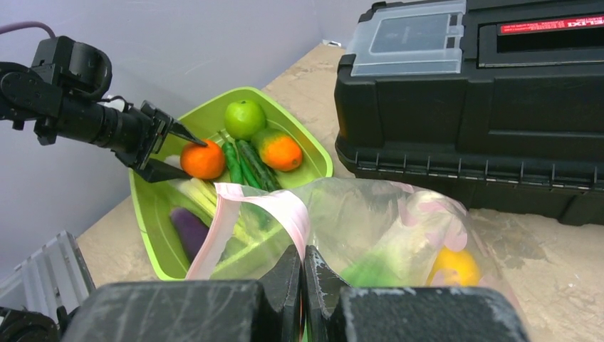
Looking through the camera, the spot at (548, 73) is about 9.7 inches away.
The z-distance from the camera to the spot at (98, 35) is 19.9 inches.
Of the spot at (250, 104) and the spot at (214, 200), the one with the larger depth is the spot at (250, 104).
The distance from the camera to the spot at (84, 111) is 15.1 inches.
